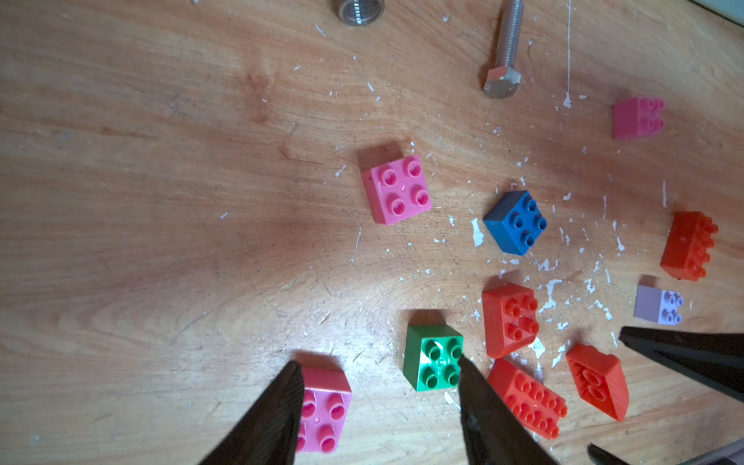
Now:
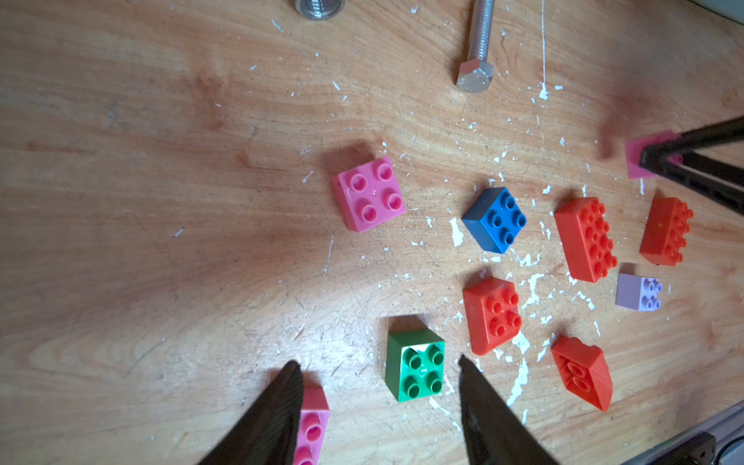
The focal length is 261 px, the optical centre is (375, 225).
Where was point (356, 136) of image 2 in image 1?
[387, 135]
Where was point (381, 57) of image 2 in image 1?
[413, 62]
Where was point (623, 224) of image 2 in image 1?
[644, 235]
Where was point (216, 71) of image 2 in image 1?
[265, 70]
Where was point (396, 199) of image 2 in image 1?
[424, 195]
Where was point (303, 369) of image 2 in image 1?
[327, 353]
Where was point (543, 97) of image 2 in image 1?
[567, 105]
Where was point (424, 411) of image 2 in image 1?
[439, 405]
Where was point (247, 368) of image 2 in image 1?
[277, 347]
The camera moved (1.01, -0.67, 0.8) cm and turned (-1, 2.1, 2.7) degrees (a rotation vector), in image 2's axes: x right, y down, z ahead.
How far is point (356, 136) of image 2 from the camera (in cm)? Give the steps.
Match in image 1: (387, 135)
Lens distortion: small
With the camera's turn undone = (387, 135) rotated by (1, -2.1, -2.7) degrees = (373, 130)
Shift in x = 373 - 356 = 17 px
Pixels from centre = 373 - 375 = -2 px
Depth = (focal length * move right - pixels from centre * move ahead) / shift = (261 * 1.01 - (-2) * 0.8) / 17 = (263.61 - (-1.6)) / 17 = 265.21 / 17 = 15.6 cm
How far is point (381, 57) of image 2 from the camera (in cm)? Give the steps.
Match in image 1: (413, 62)
Lens distortion: small, but non-square pixels can throw off triangulation
Estimated depth ~ 16.1 cm
